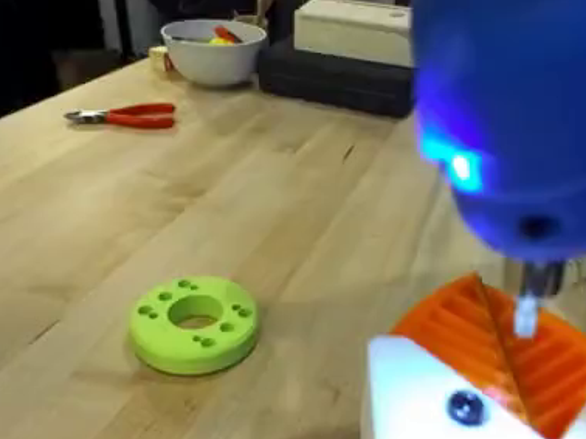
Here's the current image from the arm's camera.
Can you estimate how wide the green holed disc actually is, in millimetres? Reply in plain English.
The real-world width of the green holed disc is close to 85 millimetres.
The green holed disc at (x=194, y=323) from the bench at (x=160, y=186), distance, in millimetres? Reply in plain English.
The green holed disc and the bench are 229 millimetres apart.
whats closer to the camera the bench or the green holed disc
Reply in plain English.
When the bench and the green holed disc are compared by distance to the camera, the closer is the green holed disc.
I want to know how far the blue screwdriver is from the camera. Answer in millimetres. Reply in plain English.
In this image, the depth of the blue screwdriver is roughly 72 millimetres.
